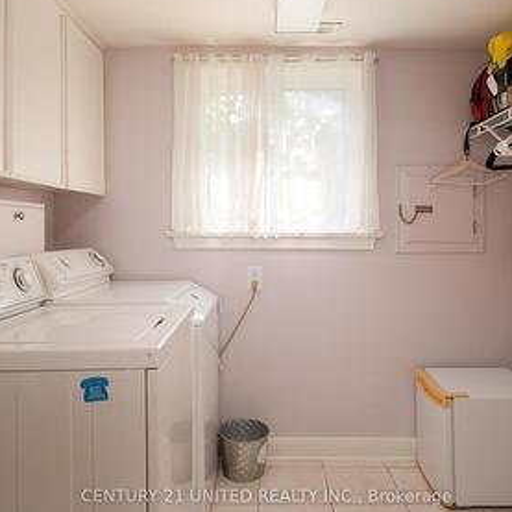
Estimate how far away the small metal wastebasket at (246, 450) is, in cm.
223.6
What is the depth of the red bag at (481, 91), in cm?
226.4
